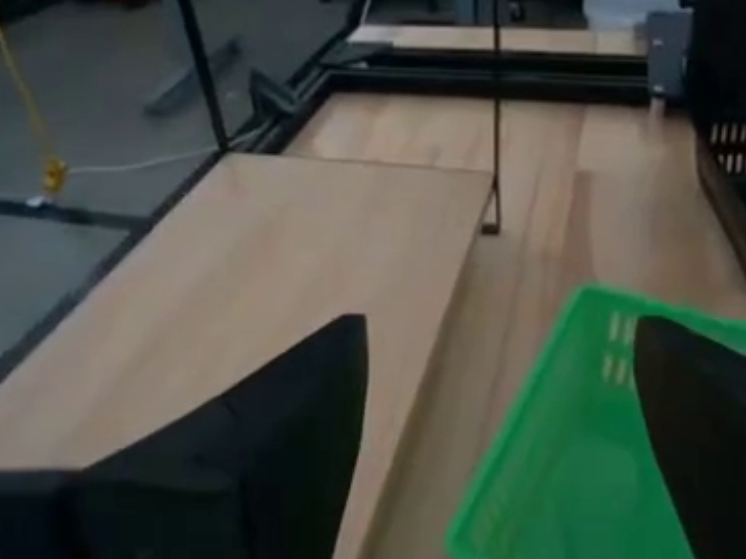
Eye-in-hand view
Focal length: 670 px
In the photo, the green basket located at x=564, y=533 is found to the right of the gripper.
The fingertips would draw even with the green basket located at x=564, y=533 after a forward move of 5.1 inches.
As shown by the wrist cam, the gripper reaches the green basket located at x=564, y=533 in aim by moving down.
